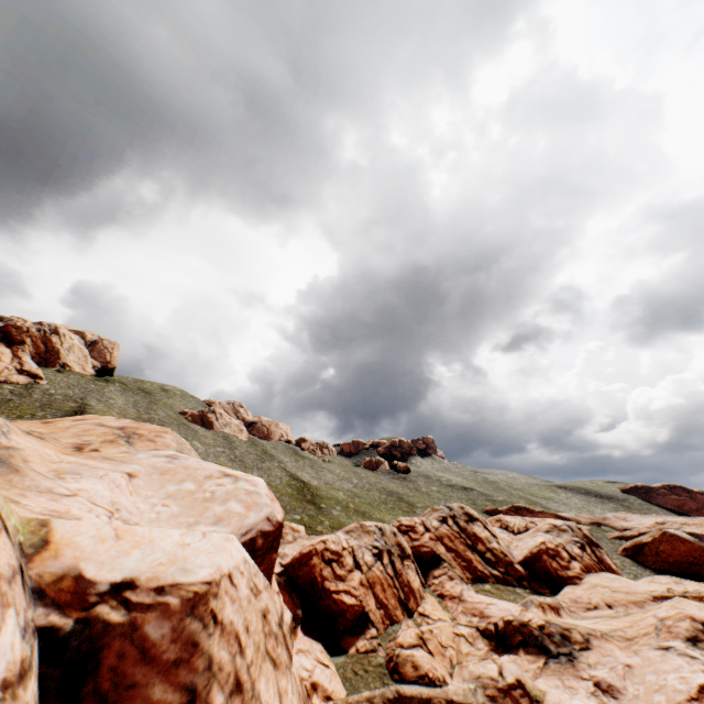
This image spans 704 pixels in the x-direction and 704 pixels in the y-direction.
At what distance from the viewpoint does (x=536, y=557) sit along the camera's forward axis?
43.3m

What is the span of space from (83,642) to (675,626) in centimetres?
3791

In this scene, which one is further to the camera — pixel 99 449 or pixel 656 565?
pixel 656 565

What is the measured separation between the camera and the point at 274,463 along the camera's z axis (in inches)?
2933

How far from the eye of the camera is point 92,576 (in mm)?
7422

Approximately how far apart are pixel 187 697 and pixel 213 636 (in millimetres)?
1000

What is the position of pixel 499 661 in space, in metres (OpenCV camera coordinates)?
(11.08, 23.19, 26.36)

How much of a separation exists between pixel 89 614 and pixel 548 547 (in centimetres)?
5199

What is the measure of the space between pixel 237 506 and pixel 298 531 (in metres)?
34.8

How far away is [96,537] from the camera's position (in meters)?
8.27

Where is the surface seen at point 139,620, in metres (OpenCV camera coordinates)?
(-4.28, 5.41, 7.08)

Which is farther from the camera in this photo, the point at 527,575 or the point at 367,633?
the point at 527,575

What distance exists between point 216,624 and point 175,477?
1009 centimetres

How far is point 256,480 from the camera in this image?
17.9m

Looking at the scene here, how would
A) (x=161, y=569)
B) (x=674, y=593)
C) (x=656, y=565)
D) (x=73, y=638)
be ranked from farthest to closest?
(x=656, y=565) → (x=674, y=593) → (x=161, y=569) → (x=73, y=638)

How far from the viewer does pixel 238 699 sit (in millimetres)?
7645

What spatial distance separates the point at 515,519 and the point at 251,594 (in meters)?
61.9

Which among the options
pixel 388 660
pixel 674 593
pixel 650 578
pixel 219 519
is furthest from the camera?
pixel 650 578

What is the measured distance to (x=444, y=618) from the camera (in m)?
32.3

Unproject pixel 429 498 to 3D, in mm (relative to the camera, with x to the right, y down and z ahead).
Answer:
(16262, 30794, 73812)

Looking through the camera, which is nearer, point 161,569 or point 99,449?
point 161,569

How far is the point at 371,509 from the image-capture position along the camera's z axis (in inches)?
2429

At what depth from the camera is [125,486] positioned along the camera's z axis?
570 inches
